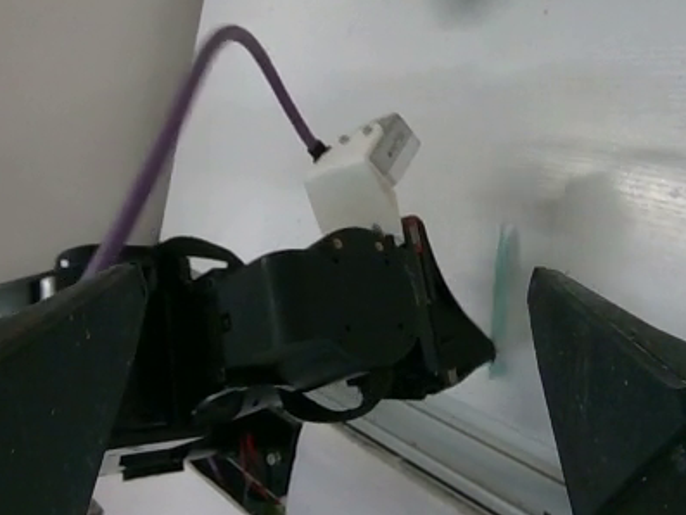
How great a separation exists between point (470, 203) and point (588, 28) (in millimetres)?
143

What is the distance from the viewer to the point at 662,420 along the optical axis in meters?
0.086

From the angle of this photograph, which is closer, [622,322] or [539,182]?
[622,322]

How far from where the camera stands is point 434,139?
0.520m

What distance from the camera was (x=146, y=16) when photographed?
0.837 m

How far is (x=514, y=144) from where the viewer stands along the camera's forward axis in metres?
0.464

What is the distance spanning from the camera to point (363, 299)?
0.881 ft

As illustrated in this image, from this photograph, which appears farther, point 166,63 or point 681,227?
point 166,63

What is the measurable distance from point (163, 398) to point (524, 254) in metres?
0.268

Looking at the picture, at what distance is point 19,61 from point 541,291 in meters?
0.778

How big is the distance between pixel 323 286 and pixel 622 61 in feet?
0.884

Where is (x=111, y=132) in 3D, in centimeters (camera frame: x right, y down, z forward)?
(-29.0, -15.7, 84.4)

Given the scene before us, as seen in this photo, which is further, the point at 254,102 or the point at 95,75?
the point at 95,75

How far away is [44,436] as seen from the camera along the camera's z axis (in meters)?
0.109

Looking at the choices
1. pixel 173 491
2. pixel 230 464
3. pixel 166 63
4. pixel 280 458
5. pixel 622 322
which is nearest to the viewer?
pixel 622 322

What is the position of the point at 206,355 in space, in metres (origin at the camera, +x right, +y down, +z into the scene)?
(-0.056, 0.040, 0.286)

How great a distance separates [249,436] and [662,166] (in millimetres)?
447

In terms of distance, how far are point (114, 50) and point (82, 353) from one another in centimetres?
79.0

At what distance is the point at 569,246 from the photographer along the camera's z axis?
430mm

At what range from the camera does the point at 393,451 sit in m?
0.543

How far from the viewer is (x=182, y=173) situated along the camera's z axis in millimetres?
824

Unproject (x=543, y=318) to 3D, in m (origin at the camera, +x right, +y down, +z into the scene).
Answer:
(0.041, 0.012, 0.140)

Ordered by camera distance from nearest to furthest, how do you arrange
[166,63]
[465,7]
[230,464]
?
[465,7], [230,464], [166,63]
